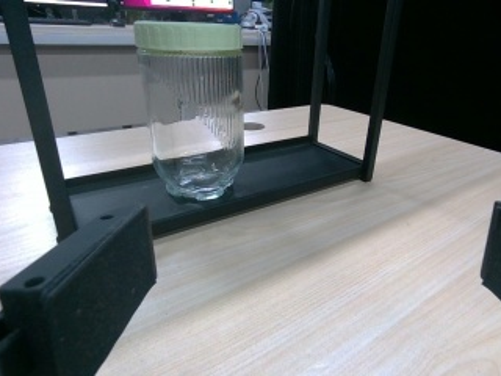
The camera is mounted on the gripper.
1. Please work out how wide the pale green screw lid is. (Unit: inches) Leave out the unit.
0.7
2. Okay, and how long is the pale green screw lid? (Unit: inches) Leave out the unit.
2.9
